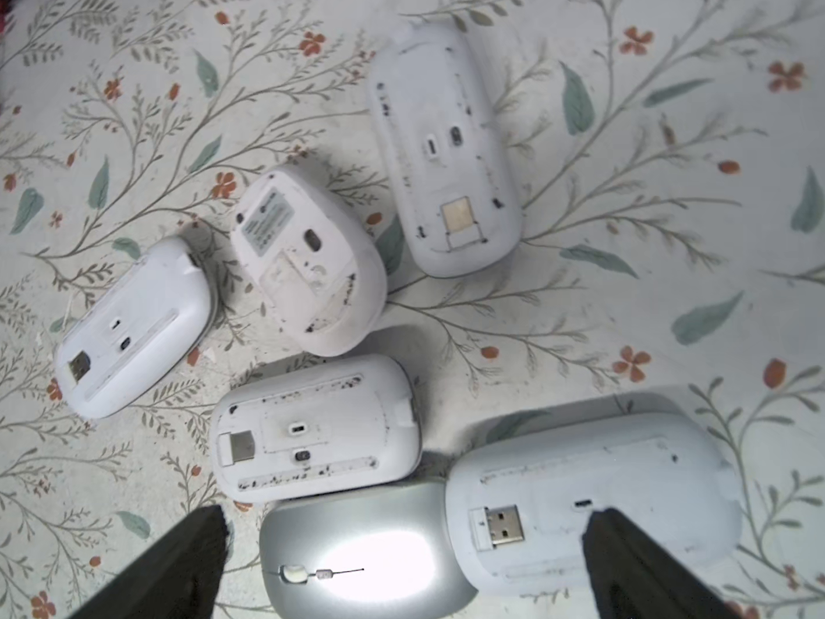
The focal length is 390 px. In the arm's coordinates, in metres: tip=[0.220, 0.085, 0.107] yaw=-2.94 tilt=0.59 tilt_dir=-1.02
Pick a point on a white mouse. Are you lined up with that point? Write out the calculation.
White mouse: pixel (307, 255)
Where the gripper would land: (457, 436)
Error right in the image: about -0.065 m
Error up in the image: about 0.080 m
Image right, in the arm's axes = (cos(yaw), sin(yaw)) = (cos(-2.94), sin(-2.94)) = (-0.980, -0.200)
Image up, in the arm's axes = (-sin(yaw), cos(yaw)) = (0.200, -0.980)
Move = error right * image right + error up * image up = -0.065 * (-0.980, -0.200) + 0.080 * (0.200, -0.980) = (0.080, -0.065) m
New position = tip + move = (0.220, 0.085) + (0.080, -0.065) = (0.300, 0.020) m
Length of the move = sqrt(0.080^2 + (-0.065)^2) = 0.103 m
Lined up (within 0.02 m)? 0.103 >= 0.02, so no
